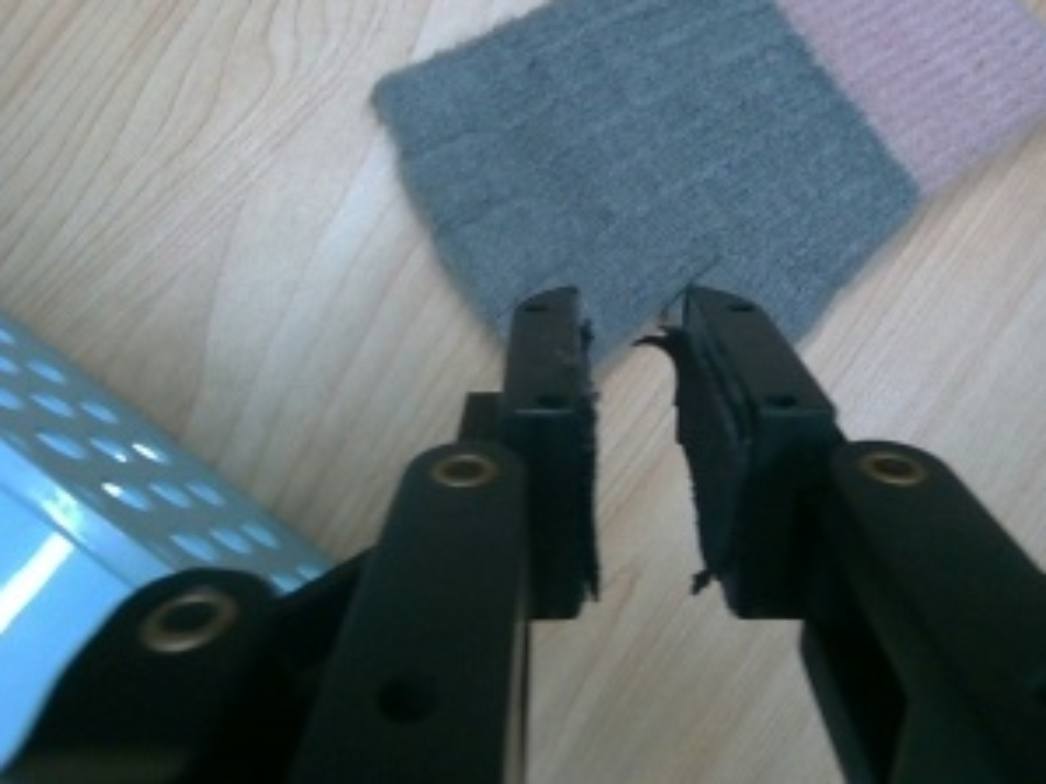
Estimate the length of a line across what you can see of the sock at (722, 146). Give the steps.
True span: about 16.8 cm
Edges: (452, 270), (1022, 10)
Apparent span = sqrt((1022 - 452)^2 + (270 - 10)^2) = 626 px
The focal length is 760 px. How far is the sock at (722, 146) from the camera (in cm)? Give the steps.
Distance = focal length * true span / apparent span = 760 * 16.8 / 626 = 20.4 cm
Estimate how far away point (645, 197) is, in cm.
18.9
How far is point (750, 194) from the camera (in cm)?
19.0
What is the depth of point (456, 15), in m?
0.20
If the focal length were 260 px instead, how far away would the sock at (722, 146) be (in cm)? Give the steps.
Distance = focal length * true span / apparent span = 260 * 16.8 / 626 = 7.0 cm
